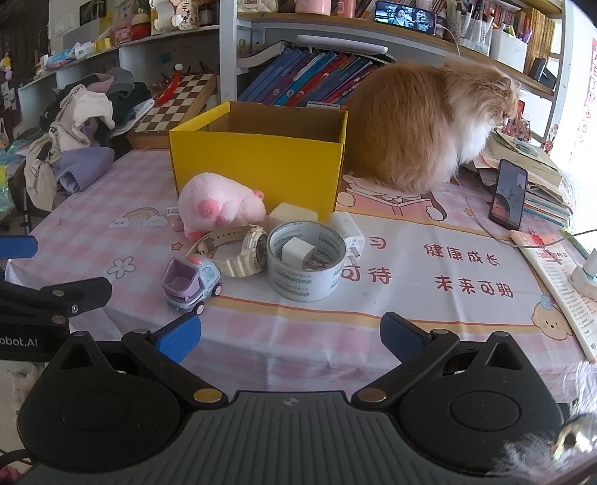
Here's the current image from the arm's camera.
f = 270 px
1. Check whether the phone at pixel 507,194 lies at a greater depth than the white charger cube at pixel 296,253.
yes
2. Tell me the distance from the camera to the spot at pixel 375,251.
The z-distance from the camera to the spot at pixel 375,251 is 0.346 m.
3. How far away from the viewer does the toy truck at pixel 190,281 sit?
The toy truck at pixel 190,281 has a depth from the camera of 0.251 m.
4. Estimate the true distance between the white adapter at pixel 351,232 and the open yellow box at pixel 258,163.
Going straight from the white adapter at pixel 351,232 to the open yellow box at pixel 258,163 covers 0.144 m.
